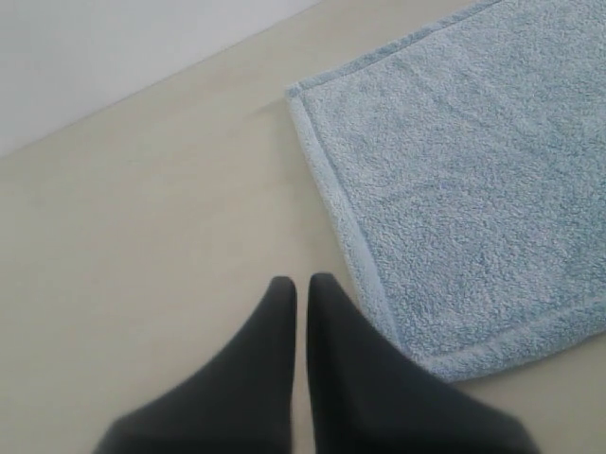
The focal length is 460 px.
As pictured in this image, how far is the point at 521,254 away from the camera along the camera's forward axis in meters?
0.303

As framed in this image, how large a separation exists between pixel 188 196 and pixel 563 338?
1.139ft

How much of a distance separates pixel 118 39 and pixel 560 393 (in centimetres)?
62.2

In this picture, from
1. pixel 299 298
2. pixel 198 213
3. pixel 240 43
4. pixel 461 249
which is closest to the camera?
pixel 299 298

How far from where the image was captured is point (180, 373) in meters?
0.347

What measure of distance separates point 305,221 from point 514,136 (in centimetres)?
17.7

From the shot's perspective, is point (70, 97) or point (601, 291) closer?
point (601, 291)

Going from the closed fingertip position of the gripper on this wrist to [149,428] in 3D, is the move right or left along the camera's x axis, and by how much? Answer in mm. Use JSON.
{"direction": "left", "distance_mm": 19}

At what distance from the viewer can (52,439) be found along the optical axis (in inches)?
13.81

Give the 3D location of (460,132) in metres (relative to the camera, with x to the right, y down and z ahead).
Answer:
(0.131, -0.060, 0.385)

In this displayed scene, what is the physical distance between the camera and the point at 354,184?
391 mm

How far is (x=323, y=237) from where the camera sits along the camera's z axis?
37.6 centimetres

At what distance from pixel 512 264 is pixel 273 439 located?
0.287 metres

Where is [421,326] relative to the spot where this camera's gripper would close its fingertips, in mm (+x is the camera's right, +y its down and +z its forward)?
(75, 45, 178)

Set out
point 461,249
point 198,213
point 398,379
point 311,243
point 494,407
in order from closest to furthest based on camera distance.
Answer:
point 398,379 < point 494,407 < point 461,249 < point 311,243 < point 198,213

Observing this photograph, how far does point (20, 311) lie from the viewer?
18.02 inches

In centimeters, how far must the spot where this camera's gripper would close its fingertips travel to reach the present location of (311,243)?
25.8

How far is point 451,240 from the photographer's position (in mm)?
327

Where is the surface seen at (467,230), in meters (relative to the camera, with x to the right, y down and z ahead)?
(0.116, 0.017, 0.328)

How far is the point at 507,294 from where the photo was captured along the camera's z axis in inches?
11.47

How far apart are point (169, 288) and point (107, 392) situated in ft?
0.301

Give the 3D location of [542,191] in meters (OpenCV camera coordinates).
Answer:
(0.167, -0.010, 0.326)

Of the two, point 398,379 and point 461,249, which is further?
point 461,249

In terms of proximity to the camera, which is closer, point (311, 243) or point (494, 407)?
point (494, 407)

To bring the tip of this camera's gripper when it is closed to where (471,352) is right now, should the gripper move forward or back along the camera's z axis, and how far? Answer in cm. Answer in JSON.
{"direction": "forward", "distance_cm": 16.0}

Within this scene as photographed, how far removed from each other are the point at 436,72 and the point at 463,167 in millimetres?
127

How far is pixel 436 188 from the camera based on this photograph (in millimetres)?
357
